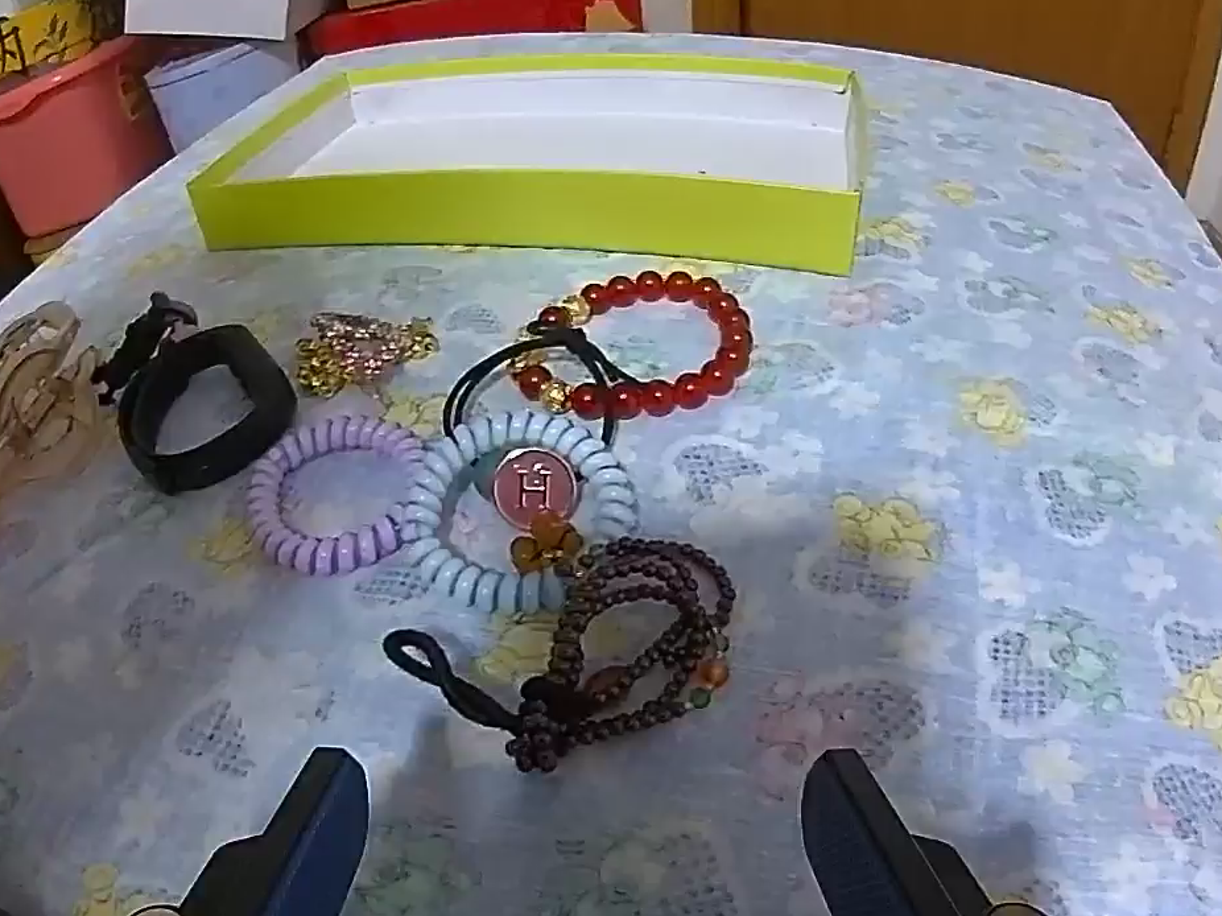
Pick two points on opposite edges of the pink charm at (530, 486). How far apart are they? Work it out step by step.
Physical span: about 2.1 cm
Opposite edges: (491, 497), (575, 474)
Span in pixels = sqrt((575 - 491)^2 + (497 - 474)^2) = 87 px
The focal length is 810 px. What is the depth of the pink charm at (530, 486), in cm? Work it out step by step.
Depth = focal length * physical span / span in pixels = 810 * 2.1 / 87 = 19.6 cm
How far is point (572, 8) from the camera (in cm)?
79.2
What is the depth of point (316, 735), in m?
0.164
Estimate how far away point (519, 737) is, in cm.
15.1
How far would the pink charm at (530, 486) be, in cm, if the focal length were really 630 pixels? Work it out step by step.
Depth = focal length * physical span / span in pixels = 630 * 2.1 / 87 = 15.2 cm
